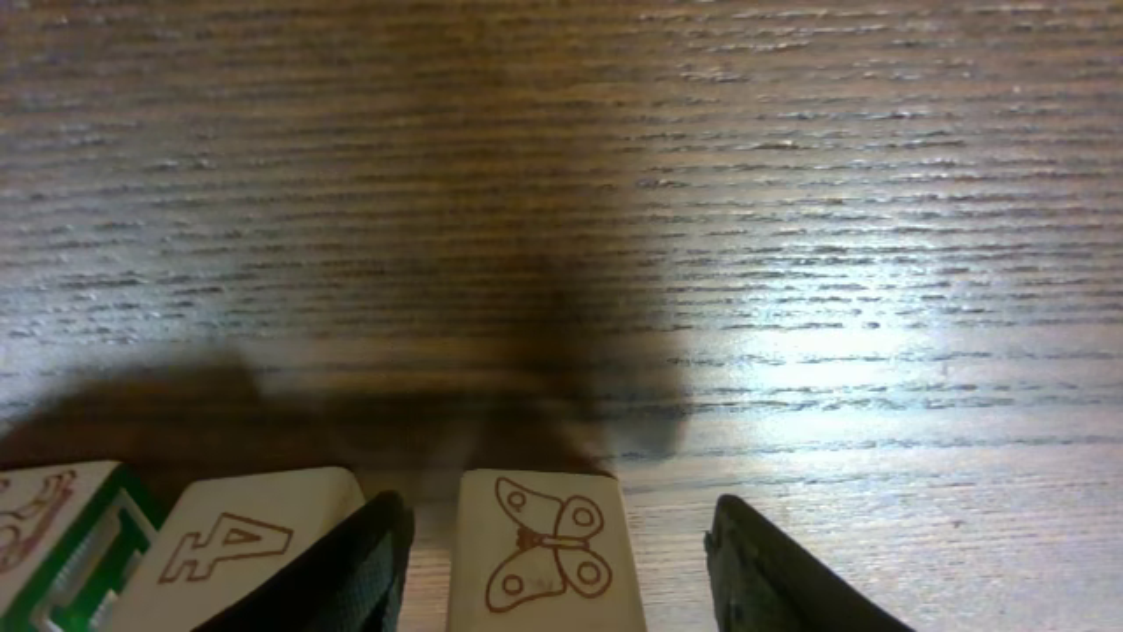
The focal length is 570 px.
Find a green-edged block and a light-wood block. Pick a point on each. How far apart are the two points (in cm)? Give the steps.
Green-edged block: at (79, 511), depth ~ 8.6 cm
Light-wood block: at (544, 564), depth ~ 8.5 cm
Offset across the image ~ 7.2 cm
Depth offset = 8.6 - 8.5 = 0.1 cm
Distance = sqrt(offset across the image**2 + depth offset**2) = sqrt(7.2**2 + 0.1**2) = 7.2 cm
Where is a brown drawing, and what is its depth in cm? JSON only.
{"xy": [243, 538], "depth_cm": 8.7}
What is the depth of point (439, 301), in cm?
8.5
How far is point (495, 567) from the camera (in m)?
0.083
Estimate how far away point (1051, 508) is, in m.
0.121
